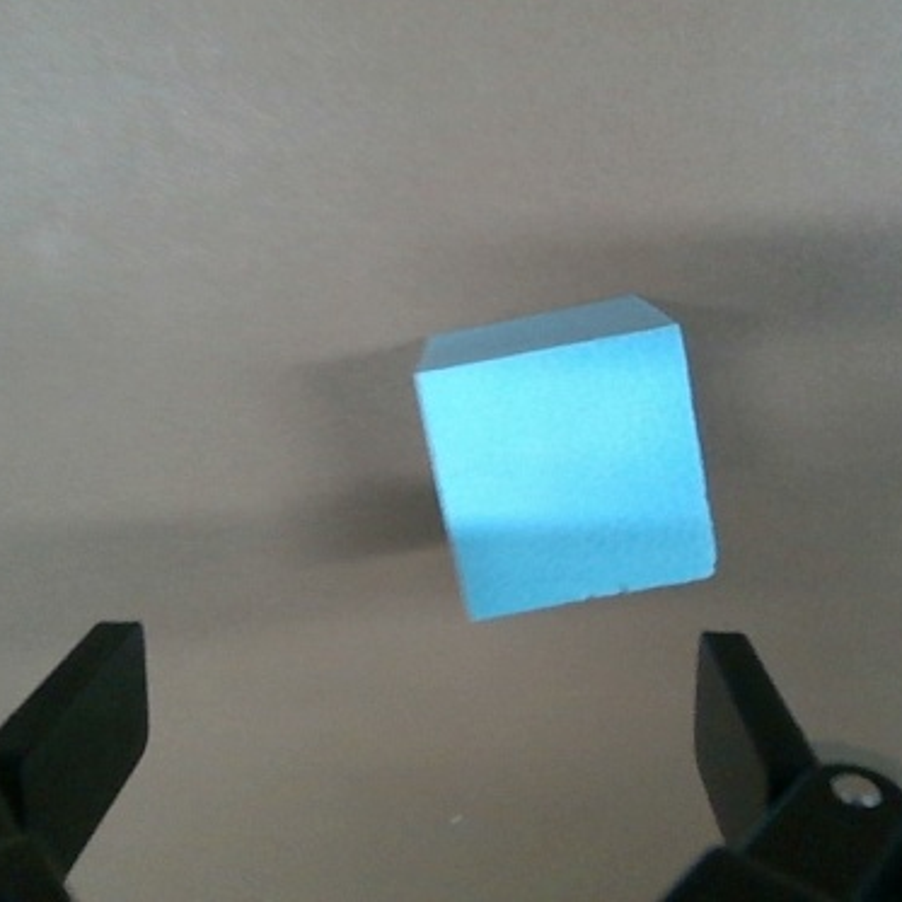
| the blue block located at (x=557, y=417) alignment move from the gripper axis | 2.7 cm to the right / 4.0 cm up |
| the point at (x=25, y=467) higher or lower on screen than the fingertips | higher |
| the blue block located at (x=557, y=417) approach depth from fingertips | 4.2 cm |
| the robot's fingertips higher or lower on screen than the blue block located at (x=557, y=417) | lower |
